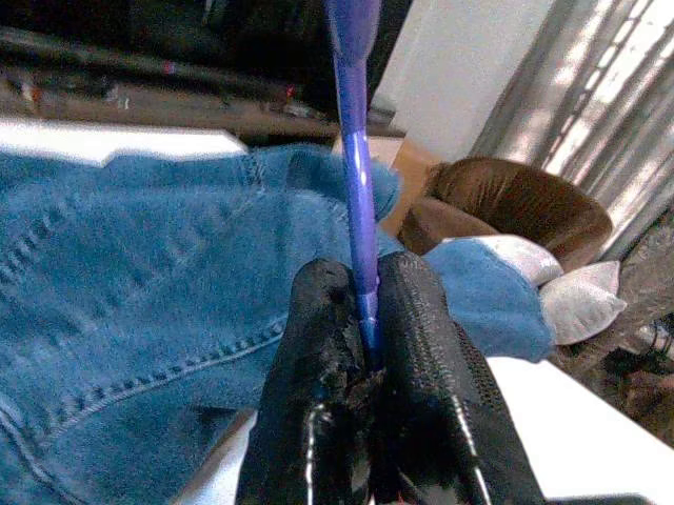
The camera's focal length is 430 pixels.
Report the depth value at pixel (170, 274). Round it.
roughly 0.22 m
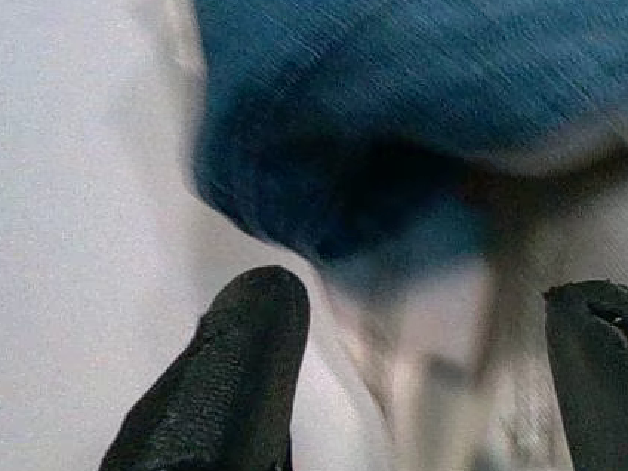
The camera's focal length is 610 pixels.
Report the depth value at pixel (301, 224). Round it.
roughly 0.12 m
